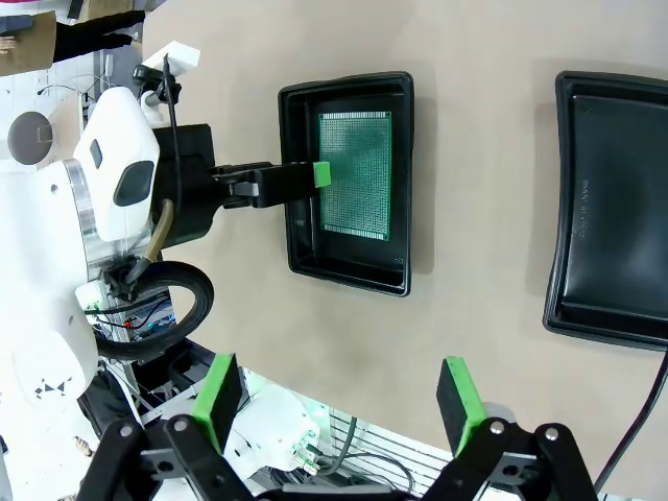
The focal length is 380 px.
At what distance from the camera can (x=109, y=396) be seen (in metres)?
1.410

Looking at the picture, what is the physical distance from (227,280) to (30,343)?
360mm

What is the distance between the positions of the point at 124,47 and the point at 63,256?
2899 mm

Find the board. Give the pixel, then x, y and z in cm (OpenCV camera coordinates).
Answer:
(354, 172), at (2.0, -8.5, 35.0)

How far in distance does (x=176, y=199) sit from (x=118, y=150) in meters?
0.061

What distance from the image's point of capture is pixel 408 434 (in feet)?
1.337

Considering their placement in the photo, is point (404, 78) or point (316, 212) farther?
point (316, 212)

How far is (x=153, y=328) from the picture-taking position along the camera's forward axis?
1949mm

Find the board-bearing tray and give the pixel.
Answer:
[297,209]

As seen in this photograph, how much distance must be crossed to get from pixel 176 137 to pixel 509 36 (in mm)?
257

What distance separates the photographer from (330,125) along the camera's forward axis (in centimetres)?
35.0

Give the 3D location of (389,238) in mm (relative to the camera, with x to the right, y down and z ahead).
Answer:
(53, -22, 349)

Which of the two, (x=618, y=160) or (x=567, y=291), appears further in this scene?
(x=567, y=291)

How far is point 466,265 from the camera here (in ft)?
1.026

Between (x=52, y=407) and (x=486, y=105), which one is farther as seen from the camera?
(x=486, y=105)

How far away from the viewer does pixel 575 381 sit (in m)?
0.274

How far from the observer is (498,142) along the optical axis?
26.5cm

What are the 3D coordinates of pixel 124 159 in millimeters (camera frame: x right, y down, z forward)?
(-111, -55, 173)

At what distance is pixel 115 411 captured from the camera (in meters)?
1.398
